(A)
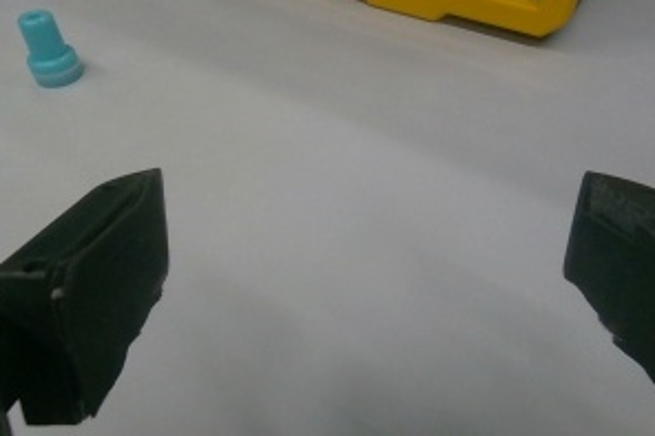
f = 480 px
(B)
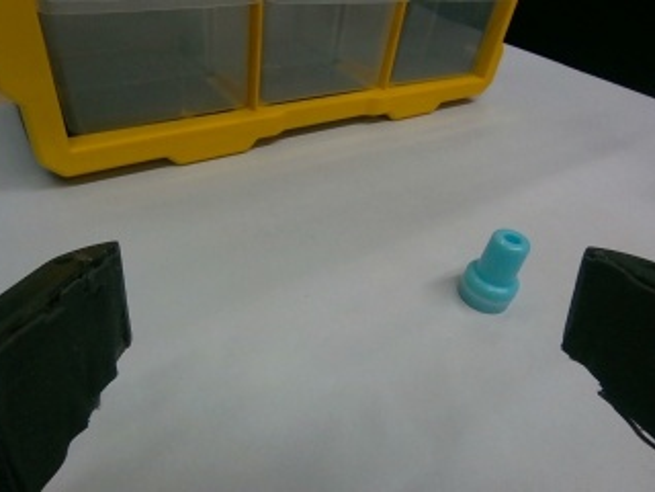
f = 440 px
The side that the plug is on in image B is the right.
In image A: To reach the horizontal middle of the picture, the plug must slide right.
